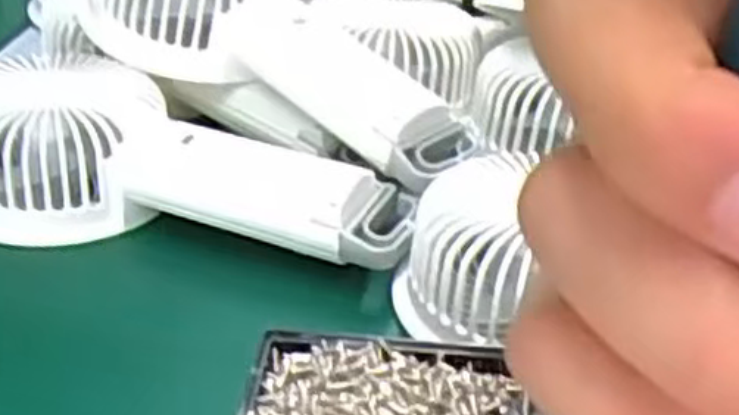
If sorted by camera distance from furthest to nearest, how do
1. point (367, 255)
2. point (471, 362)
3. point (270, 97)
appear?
1. point (270, 97)
2. point (367, 255)
3. point (471, 362)

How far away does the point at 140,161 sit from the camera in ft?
1.19

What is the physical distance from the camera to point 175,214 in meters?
0.37

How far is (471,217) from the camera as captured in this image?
1.132 feet

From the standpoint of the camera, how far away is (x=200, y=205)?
35.8cm

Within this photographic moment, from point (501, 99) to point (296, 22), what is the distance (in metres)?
0.09

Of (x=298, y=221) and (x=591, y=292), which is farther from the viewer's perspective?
(x=298, y=221)

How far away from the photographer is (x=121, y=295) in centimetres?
36.1

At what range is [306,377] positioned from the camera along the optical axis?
282mm

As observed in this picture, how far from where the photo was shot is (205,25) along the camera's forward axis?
0.40 meters

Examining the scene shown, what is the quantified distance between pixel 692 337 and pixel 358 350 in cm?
17.6

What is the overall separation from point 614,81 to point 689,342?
0.03 m

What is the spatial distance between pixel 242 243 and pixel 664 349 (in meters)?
0.25

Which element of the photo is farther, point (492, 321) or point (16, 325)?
point (16, 325)

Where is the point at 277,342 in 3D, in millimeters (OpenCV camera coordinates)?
(-26, 38, 296)

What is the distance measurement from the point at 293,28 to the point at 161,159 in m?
0.07

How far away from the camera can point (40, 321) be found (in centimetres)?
35.4

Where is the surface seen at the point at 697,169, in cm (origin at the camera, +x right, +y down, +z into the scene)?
(3.6, -0.4, 11.5)

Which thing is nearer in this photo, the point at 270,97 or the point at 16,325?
the point at 16,325

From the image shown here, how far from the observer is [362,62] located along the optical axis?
39.6cm

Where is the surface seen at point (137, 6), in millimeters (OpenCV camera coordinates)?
(-88, -76, 400)

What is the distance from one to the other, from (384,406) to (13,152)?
0.569 ft

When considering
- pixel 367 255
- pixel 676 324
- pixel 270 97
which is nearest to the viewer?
pixel 676 324
